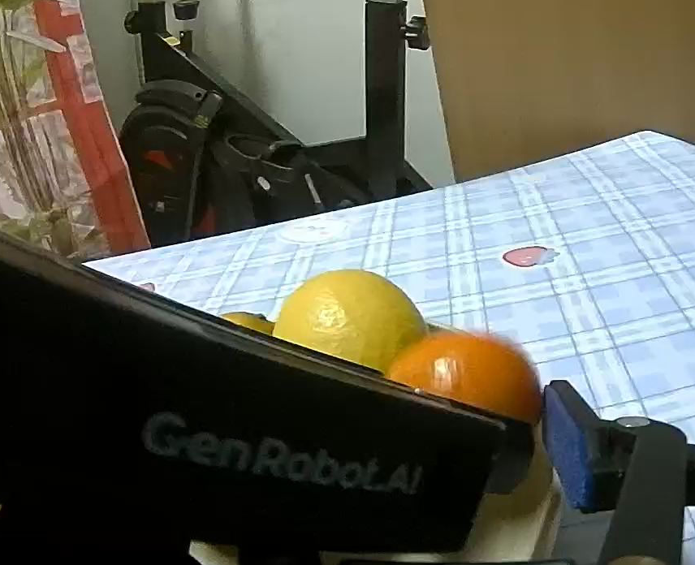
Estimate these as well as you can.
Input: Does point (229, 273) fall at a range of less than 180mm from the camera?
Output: No
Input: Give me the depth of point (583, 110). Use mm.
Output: That's 485mm.
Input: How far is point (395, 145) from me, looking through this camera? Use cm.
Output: It's roughly 99.6cm from the lens.
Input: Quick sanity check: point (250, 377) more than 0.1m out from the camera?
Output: No
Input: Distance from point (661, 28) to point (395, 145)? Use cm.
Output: Somewhere around 60.1cm.
